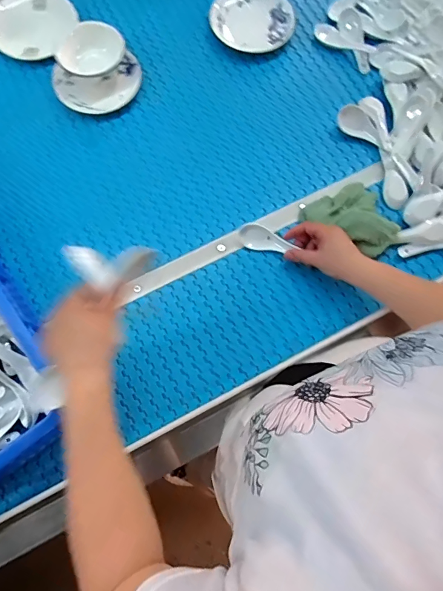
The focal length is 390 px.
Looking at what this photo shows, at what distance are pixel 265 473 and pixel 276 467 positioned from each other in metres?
0.011

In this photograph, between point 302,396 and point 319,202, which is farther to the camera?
point 319,202

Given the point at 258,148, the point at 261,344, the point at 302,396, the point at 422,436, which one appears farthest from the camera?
the point at 258,148

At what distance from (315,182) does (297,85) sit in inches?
7.78

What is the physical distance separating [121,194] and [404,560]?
60.9 cm

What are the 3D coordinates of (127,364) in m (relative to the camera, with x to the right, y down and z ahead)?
(-0.140, 0.102, 0.583)

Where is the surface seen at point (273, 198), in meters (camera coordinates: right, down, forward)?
(0.088, -0.163, 0.661)

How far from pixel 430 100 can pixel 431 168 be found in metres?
0.132

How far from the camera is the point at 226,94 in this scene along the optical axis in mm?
700

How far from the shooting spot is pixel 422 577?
0.165 metres

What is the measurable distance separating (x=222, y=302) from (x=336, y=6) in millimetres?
617

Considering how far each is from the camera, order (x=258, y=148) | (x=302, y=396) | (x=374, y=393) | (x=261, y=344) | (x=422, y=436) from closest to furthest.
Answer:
(x=422, y=436) → (x=374, y=393) → (x=302, y=396) → (x=261, y=344) → (x=258, y=148)

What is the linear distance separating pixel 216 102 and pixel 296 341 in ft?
1.461

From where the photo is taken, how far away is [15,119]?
690 mm

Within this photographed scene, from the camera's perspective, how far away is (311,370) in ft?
1.389

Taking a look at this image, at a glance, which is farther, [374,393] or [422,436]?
[374,393]

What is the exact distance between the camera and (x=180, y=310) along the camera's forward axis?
0.606 meters

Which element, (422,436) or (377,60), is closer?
(422,436)

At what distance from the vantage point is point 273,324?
1.986 ft

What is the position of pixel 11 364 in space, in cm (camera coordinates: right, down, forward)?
(-29.4, 9.6, 54.9)

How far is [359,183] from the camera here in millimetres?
649

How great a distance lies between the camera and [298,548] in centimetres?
20.7

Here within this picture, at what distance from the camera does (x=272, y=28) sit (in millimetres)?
729
